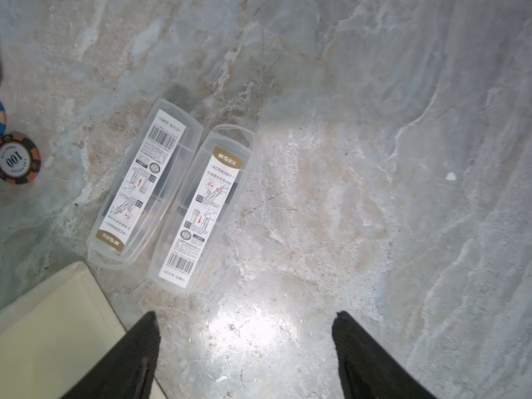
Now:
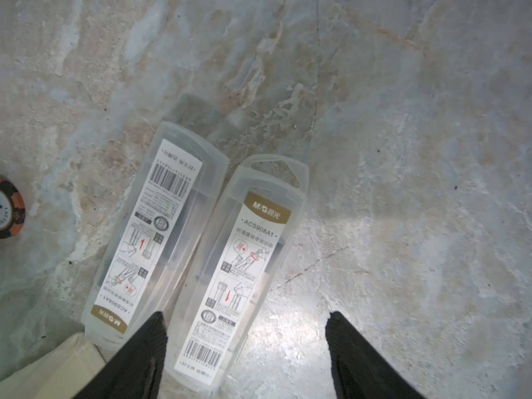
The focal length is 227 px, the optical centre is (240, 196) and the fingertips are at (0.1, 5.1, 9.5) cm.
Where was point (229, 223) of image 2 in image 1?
[202, 168]
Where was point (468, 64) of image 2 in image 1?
[350, 78]
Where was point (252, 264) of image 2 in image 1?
[217, 196]
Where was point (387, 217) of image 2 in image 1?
[306, 172]
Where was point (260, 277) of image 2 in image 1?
[222, 206]
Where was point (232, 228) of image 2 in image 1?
[204, 171]
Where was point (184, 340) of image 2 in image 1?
[167, 253]
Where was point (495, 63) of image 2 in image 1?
[365, 79]
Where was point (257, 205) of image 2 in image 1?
[221, 155]
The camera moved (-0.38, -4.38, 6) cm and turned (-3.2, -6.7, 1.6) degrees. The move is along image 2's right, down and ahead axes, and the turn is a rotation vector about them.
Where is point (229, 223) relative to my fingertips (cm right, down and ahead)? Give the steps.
Same point in image 1: (202, 168)
Lens distortion: small
Corrected for the turn = (202, 168) rotated by (3.2, 6.7, -1.6) degrees = (228, 156)
Shift in y = 156 - 223 = -67 px
Pixels from centre = 156 - 196 = -40 px
Depth = (focal length × move down - pixels from centre × move ahead) / shift = (227 × (-4.38) - (-40) × 6) / (-67) = (-994.26 - (-240)) / (-67) = -754.26 / (-67) = 11.3 cm
Right of the camera = (x - centre x) × depth / focal length = (229 - 240) × 11.3 / 227 = -0.5 cm
Down from the camera = (y - centre y) × depth / focal length = (223 - 196) × 11.3 / 227 = 1.3 cm
From the fingertips = (right, down, depth) - fingertips = (-0.5, 1.3, 11.3) - (0.1, 5.1, 9.5) = (-0.6, -3.8, 1.8) cm
Between the fingers? no
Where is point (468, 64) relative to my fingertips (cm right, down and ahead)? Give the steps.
Same point in image 1: (350, 78)
Lens distortion: small
Corrected for the turn = (350, 78) rotated by (3.2, 6.7, -1.6) degrees = (385, 49)
Shift in x = 385 - 468 = -83 px
Pixels from centre = 385 - 240 = 145 px
Depth = (focal length × move right - pixels from centre × move ahead) / shift = (227 × (-0.38) - 145 × 6) / (-83) = (-86.26 - 870) / (-83) = -956.26 / (-83) = 11.5 cm
Right of the camera ≈ 11.6 cm
Down from the camera ≈ -6.3 cm
From the fingertips = (right, down, depth) - fingertips = (11.6, -6.3, 11.5) - (0.1, 5.1, 9.5) = (11.5, -11.4, 2.0) cm
Between the fingers? no
